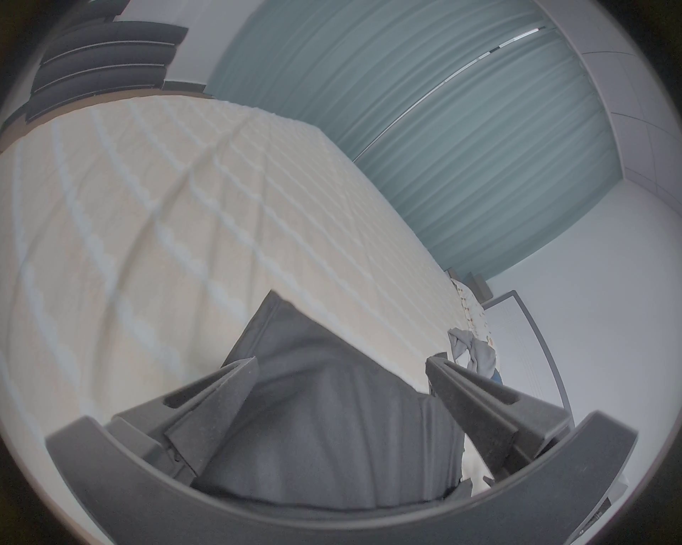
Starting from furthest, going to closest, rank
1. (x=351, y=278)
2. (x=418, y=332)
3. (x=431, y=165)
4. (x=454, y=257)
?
(x=454, y=257) → (x=431, y=165) → (x=418, y=332) → (x=351, y=278)

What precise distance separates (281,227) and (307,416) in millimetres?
253

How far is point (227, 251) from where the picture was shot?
191 mm

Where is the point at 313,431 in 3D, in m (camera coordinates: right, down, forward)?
(-0.026, 0.158, 0.148)

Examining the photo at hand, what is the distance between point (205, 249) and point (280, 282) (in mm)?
97

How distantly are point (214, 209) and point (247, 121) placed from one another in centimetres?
39.8

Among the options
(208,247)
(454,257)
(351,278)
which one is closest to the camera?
(208,247)

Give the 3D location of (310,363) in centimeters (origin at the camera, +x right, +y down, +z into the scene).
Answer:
(-3.2, 9.9, 18.7)

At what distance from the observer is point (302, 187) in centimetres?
39.4

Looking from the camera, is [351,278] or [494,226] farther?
[494,226]

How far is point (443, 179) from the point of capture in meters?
1.230

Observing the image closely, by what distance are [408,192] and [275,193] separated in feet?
4.396

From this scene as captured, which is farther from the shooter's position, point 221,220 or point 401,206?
point 401,206

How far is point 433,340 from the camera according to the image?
0.481 metres

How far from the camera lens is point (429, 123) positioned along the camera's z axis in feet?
3.351

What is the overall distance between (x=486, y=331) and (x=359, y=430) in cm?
126.6

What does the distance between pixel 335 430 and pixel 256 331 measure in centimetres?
13.7

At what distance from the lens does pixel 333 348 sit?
219mm

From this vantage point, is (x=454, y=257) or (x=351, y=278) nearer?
(x=351, y=278)

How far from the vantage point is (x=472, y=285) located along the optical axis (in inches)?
63.52

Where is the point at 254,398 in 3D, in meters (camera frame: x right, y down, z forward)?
(-0.073, 0.109, 0.131)

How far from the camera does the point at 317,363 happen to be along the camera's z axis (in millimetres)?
194

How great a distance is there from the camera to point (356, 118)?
1117 mm
